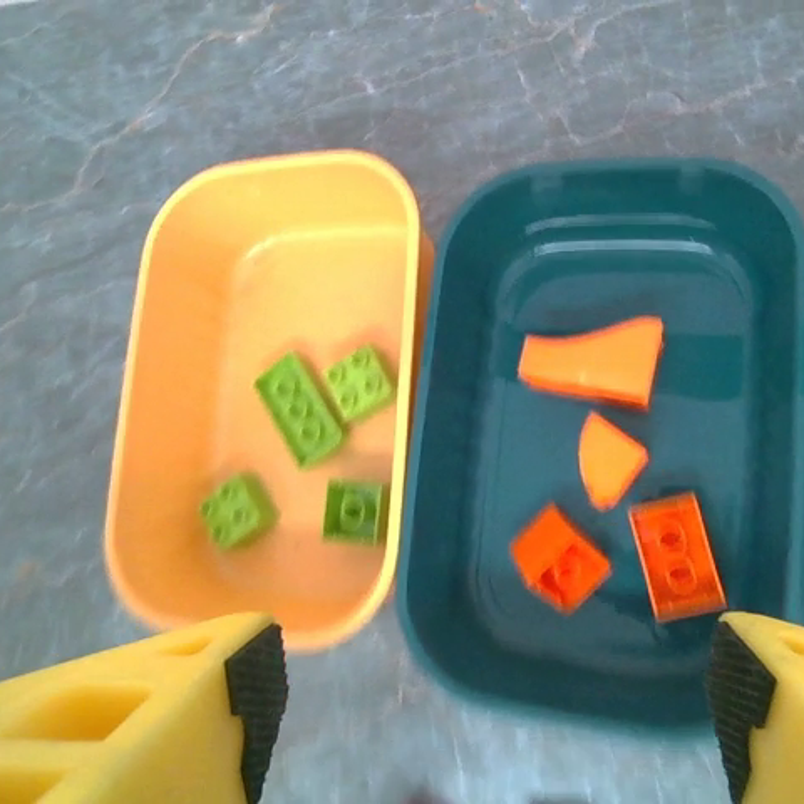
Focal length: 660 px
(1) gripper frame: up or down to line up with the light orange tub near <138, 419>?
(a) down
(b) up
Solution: (a)
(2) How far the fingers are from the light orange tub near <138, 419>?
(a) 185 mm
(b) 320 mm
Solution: (b)
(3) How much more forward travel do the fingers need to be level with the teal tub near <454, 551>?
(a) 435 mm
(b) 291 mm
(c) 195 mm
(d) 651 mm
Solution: (c)
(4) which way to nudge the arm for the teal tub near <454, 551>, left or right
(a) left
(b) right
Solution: (a)
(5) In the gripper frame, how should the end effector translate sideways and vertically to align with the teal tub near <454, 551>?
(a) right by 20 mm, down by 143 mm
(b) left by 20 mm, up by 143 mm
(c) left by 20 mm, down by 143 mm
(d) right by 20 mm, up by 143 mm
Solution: (c)
